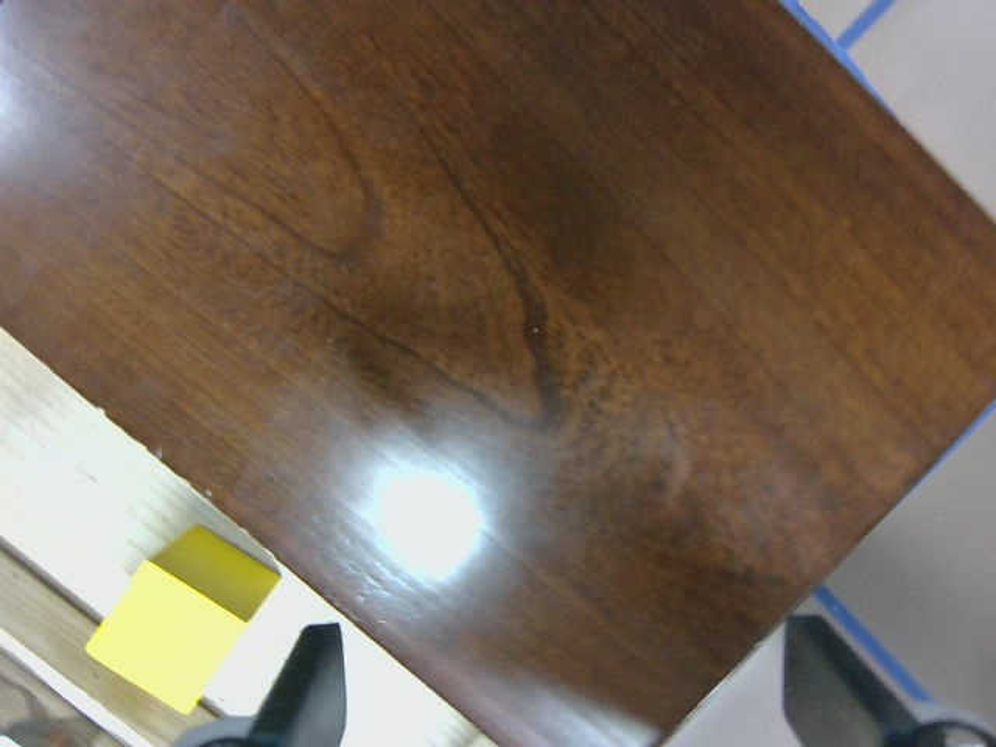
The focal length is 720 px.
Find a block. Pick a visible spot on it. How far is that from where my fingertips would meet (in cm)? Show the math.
Where the fingertips would meet: pixel (558, 635), depth ≈ 16.0 cm
Block: pixel (189, 603), depth ≈ 29.5 cm
Ahead = object depth − fingertip depth = 29.5 − 16.0 = 13.5 cm
Right of the fingertips ≈ -14.0 cm
Down from the fingertips ≈ 3.5 cm
Distance = √(ahead² + right² + down²) = √(13.5² + (-14.0)² + 3.5²) = 19.8 cm
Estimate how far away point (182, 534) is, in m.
0.324
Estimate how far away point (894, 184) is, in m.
0.253
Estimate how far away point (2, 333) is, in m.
0.329
